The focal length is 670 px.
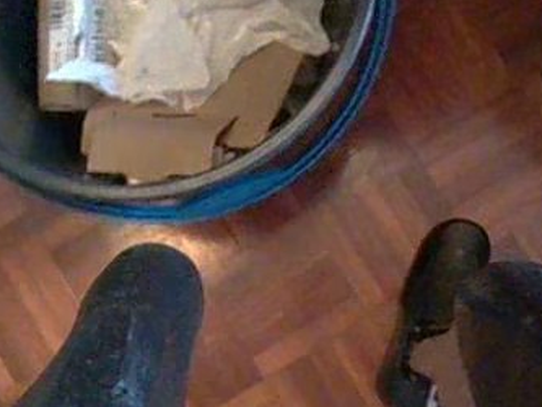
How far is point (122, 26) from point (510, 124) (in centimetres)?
39.2

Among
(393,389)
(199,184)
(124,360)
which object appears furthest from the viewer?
(393,389)

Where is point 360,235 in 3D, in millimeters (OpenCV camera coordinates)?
(90, 33, 664)

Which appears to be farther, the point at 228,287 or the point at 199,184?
the point at 228,287

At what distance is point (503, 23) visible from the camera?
0.67m

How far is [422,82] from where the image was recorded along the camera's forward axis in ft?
2.21

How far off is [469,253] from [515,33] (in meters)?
0.23

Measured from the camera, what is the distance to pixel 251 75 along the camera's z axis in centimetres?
49.1

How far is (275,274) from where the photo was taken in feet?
2.17

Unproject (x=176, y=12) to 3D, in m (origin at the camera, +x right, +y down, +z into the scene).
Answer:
(-0.070, -0.141, 0.498)

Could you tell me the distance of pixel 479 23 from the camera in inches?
26.50

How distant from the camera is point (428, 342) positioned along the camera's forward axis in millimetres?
586

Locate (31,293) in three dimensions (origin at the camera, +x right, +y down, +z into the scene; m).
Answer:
(-0.254, 0.096, 0.694)

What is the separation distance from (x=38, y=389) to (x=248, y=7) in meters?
0.46

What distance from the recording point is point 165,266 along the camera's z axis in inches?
3.59

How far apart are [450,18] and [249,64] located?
280 millimetres

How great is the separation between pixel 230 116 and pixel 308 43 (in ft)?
0.25

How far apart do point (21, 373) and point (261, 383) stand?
25.6 cm

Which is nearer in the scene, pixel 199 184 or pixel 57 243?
pixel 199 184

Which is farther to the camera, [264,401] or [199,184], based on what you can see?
[264,401]

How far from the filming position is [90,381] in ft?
0.21

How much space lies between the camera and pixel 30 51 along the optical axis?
507mm

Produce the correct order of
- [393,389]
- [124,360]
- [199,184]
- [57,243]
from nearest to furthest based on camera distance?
[124,360] < [199,184] < [393,389] < [57,243]
